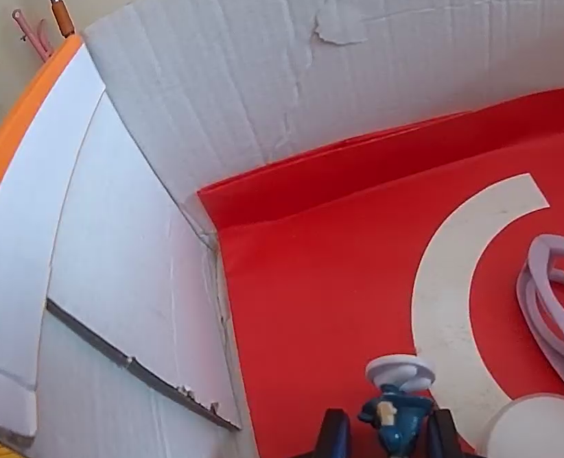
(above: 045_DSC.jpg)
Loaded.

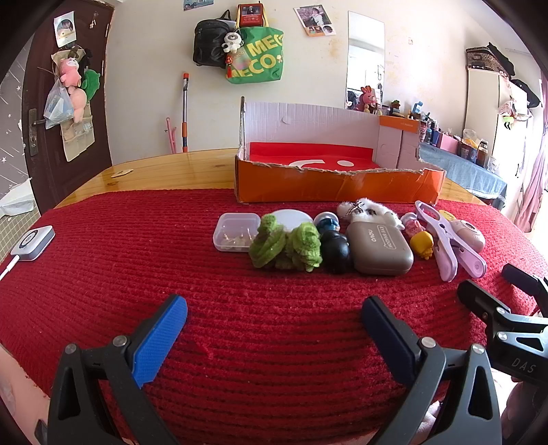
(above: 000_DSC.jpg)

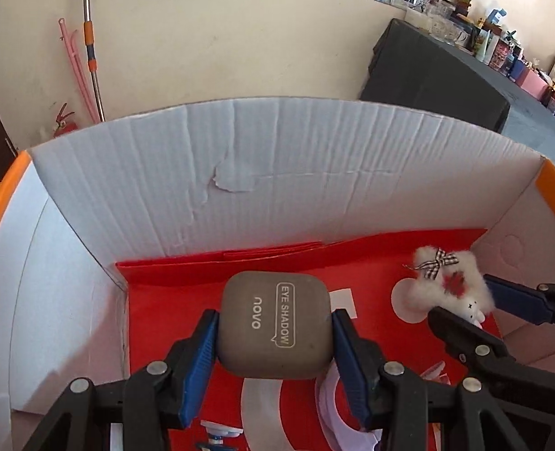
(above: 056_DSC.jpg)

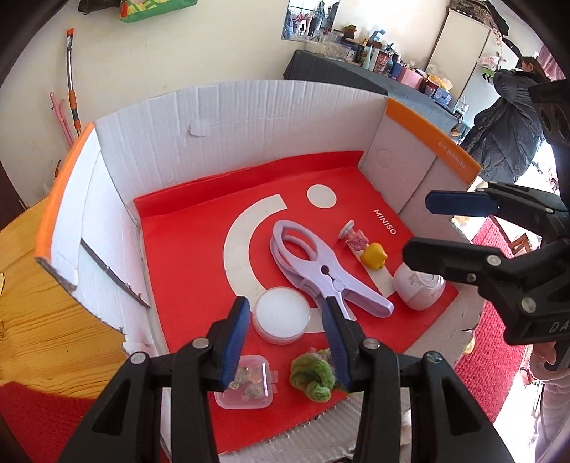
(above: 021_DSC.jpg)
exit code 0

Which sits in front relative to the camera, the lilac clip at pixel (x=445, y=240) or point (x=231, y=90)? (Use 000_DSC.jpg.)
the lilac clip at pixel (x=445, y=240)
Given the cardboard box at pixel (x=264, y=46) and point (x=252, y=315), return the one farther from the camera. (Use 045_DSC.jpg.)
point (x=252, y=315)
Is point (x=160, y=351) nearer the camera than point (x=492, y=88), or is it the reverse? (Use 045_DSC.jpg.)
point (x=160, y=351)
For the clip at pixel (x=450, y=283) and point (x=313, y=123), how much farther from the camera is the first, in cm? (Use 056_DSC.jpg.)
4.0 centimetres
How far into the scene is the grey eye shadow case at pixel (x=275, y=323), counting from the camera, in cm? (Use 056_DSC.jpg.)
10.4 centimetres
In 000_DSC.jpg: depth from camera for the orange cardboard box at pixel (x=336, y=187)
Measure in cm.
20.1 centimetres
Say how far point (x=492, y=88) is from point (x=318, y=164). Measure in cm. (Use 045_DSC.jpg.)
7.8 centimetres
